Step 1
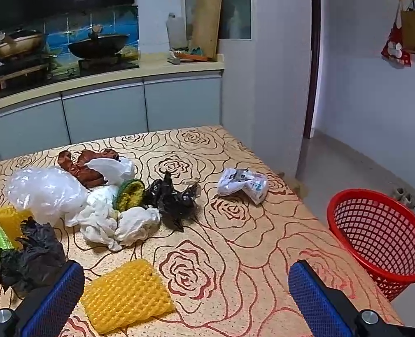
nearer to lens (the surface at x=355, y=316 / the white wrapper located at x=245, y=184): The surface at x=355, y=316
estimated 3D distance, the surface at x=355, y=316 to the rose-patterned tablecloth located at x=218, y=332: 6.0 inches
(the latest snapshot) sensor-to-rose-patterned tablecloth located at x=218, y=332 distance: 7.2 inches
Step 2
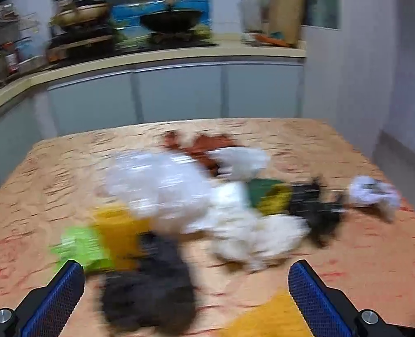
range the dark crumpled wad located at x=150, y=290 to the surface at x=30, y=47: 58.8 inches
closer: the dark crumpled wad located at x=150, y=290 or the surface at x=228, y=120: The dark crumpled wad located at x=150, y=290
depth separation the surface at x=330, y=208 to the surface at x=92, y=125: 29.0 inches
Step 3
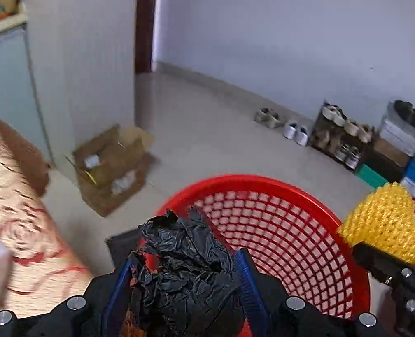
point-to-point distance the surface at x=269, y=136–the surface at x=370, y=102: 30.3 inches
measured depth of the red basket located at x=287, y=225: 10.9 inches
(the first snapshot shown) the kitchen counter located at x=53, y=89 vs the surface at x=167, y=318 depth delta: 26.7 inches
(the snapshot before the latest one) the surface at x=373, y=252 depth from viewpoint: 8.7 inches
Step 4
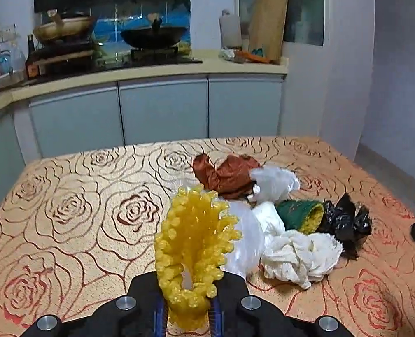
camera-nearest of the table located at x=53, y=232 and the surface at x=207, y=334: The surface at x=207, y=334
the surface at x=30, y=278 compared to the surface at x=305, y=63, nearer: The surface at x=30, y=278
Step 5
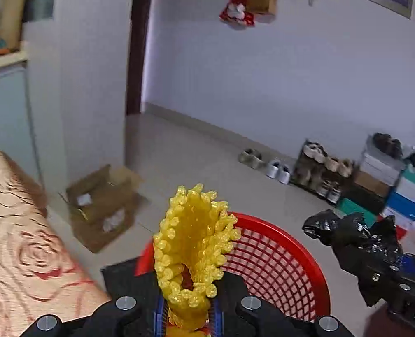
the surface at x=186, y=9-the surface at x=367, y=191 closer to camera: The surface at x=367, y=191
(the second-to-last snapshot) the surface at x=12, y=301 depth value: 6.6 inches
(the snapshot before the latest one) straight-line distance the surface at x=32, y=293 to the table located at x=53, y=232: 3.6 inches
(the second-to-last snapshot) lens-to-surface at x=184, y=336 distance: 6.6 inches
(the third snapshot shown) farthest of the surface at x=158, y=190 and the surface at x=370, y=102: The surface at x=370, y=102
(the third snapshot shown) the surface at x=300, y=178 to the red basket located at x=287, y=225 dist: 45.5 inches
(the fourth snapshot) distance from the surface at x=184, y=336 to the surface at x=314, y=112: 39.5 inches
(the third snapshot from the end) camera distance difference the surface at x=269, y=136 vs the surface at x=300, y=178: 10.5 inches
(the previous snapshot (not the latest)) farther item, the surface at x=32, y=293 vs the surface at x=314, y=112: The surface at x=314, y=112
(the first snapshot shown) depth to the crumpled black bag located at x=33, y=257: 6.9 inches
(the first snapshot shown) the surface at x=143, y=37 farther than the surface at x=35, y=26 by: 13.9 inches
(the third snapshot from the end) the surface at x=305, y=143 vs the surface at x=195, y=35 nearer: The surface at x=305, y=143
